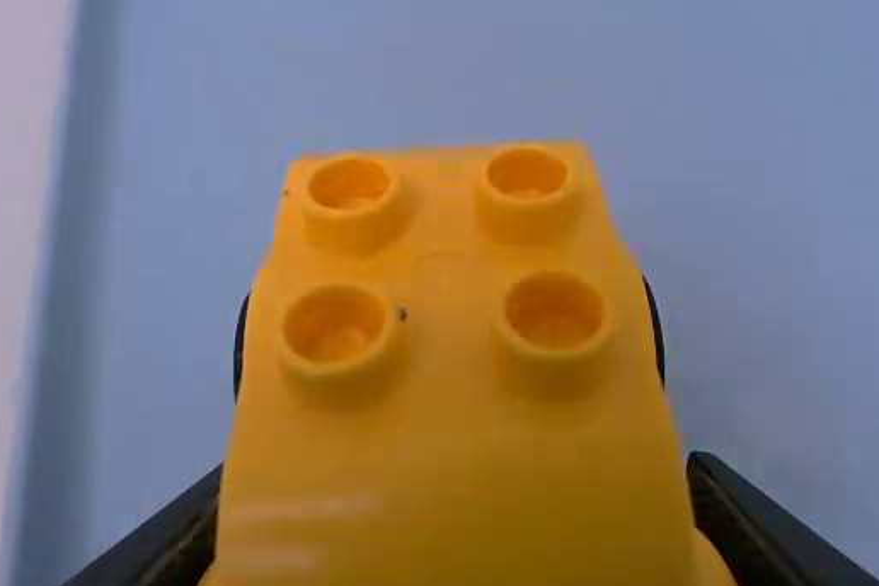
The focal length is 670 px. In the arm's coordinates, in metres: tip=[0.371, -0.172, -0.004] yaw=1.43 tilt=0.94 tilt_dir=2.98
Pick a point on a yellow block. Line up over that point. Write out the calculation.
Yellow block: at (452, 476)
Where the gripper would land: (472, 494)
Gap right in the picture: about -0.003 m
Gap up in the picture: about -0.003 m
Picture right, in the arm's axes = (cos(yaw), sin(yaw)) = (cos(1.43), sin(1.43)) = (0.140, 0.990)
Picture up, in the arm's axes = (-sin(yaw), cos(yaw)) = (-0.990, 0.140)
Move = gap right * picture right + gap up * picture up = -0.003 * (0.140, 0.990) + (-0.003) * (-0.990, 0.140) = (0.003, -0.003) m
Target = tip + move = (0.371, -0.172) + (0.003, -0.003) = (0.374, -0.175) m
Distance to move = sqrt(0.003^2 + (-0.003)^2) = 0.004 m
Lined up before moving (within 0.02 m)? 0.004 < 0.02, so yes
